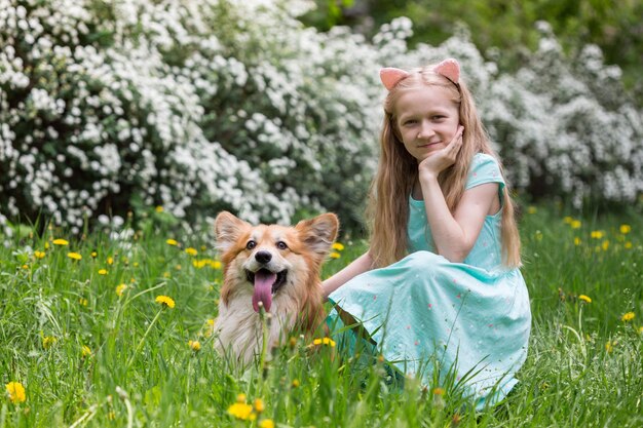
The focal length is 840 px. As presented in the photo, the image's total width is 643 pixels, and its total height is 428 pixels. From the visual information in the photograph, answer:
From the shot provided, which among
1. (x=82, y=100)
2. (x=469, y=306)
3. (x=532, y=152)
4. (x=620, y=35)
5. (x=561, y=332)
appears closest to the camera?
(x=469, y=306)

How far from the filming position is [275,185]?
644cm

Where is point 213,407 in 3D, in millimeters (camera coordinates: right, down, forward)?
(-305, 546, 2354)

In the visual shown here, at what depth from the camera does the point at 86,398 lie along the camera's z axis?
2416 mm

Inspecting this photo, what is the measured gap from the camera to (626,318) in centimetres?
344

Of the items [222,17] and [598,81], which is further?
[598,81]

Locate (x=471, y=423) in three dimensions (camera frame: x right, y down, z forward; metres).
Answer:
(0.44, 0.62, 2.47)

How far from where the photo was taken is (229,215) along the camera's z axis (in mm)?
3311

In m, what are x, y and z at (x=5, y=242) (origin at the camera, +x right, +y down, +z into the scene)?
(-1.47, 0.13, 3.89)

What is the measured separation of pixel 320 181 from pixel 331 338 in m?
3.98

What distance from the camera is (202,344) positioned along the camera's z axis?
279 centimetres

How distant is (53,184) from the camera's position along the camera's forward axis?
5.34 meters

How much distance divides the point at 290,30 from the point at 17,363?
4707mm

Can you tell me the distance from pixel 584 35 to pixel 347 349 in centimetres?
907

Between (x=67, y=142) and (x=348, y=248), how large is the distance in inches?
76.1

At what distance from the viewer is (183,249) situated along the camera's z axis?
481 centimetres

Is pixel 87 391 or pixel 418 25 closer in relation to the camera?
pixel 87 391

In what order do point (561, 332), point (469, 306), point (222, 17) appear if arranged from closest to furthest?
point (469, 306) → point (561, 332) → point (222, 17)

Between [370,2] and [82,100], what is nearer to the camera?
[82,100]

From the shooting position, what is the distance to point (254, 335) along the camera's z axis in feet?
9.91

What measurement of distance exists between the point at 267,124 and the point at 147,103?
98cm

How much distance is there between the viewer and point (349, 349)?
2990mm

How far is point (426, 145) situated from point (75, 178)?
3.08m
